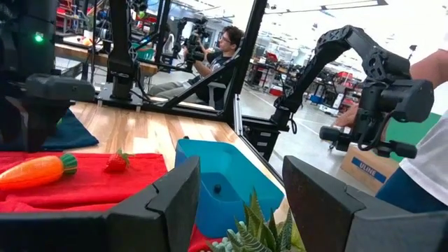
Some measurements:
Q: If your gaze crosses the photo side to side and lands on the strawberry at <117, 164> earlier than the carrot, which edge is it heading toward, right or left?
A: Left.
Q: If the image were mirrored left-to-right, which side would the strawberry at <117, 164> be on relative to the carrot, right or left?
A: Left.
